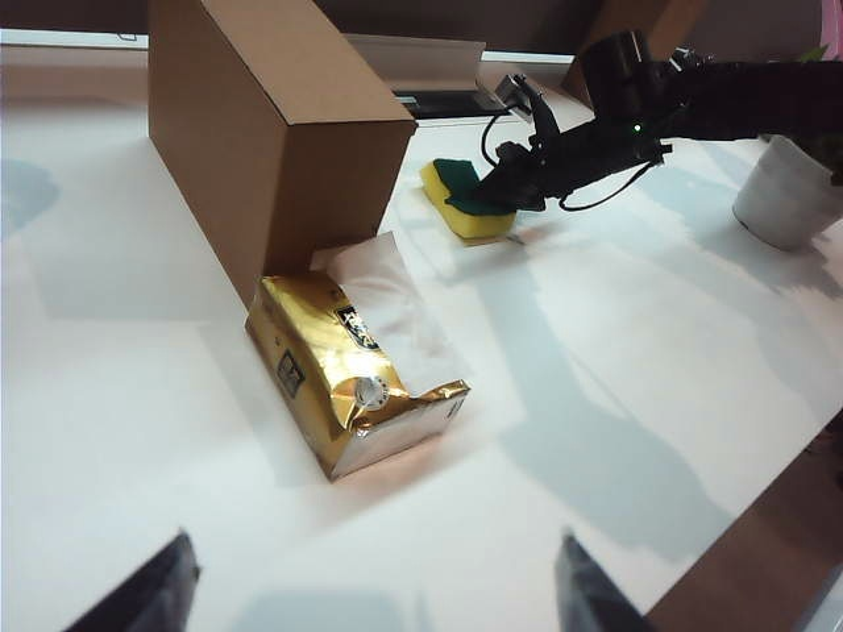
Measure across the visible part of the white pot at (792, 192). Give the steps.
True size ≈ 13.4 cm
Opposite edges: (760, 239), (818, 162)
Size in pixels = √((818 - 760)² + (239 - 162)²) = 96 px
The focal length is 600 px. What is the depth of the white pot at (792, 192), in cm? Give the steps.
Depth = focal length × true size / size in pixels = 600 × 13.4 / 96 = 83.8 cm
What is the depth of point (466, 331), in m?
0.53
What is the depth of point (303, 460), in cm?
39.3
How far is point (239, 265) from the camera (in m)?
0.45
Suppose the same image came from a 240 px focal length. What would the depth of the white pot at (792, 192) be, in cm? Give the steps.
Depth = focal length × true size / size in pixels = 240 × 13.4 / 96 = 33.5 cm
